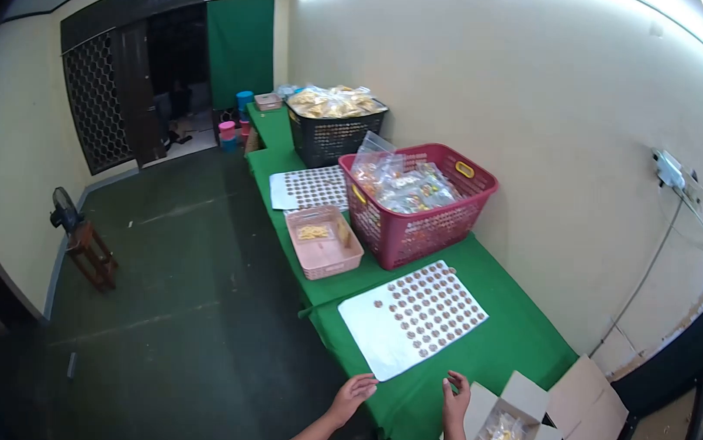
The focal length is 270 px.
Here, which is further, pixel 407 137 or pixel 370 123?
pixel 407 137

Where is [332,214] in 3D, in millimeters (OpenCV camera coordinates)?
(-85, -24, 1198)

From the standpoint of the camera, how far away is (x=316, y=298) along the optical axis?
0.86 meters

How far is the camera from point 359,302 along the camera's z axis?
2.938 ft

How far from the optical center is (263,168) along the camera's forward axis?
149.0 cm

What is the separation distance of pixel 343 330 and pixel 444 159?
88.8 cm

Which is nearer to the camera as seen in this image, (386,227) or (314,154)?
(386,227)

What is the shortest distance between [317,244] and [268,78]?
2.83 meters

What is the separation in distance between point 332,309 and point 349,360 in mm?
190

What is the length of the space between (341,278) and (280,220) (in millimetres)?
412

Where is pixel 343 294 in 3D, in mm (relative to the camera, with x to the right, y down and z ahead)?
(-27, 255, 894)

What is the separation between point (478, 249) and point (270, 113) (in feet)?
6.48

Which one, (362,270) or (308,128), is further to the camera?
(308,128)

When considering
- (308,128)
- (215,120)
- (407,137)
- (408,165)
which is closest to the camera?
(408,165)

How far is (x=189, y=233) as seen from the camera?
1.98m

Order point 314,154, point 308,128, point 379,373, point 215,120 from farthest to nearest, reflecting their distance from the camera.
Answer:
1. point 215,120
2. point 314,154
3. point 308,128
4. point 379,373

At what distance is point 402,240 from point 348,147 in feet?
2.73

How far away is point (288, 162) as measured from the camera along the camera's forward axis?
1571mm

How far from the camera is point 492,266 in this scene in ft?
3.35

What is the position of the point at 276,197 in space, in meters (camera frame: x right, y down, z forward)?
(-0.372, -0.113, 1.289)

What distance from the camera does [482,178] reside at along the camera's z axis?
3.312ft

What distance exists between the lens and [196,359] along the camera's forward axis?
133.3 cm

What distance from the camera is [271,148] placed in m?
1.68
